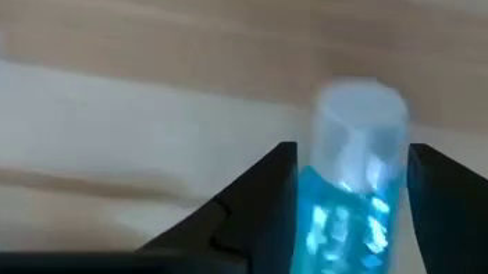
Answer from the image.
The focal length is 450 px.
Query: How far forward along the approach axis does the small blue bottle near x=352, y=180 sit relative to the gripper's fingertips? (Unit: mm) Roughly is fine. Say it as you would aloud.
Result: seven millimetres
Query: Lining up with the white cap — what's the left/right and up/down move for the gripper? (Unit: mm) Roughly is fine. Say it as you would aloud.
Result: right three millimetres / up five millimetres
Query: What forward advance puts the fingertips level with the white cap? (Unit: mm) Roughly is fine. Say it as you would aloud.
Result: nine millimetres
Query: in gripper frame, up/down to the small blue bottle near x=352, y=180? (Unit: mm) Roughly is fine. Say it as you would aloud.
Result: down ten millimetres
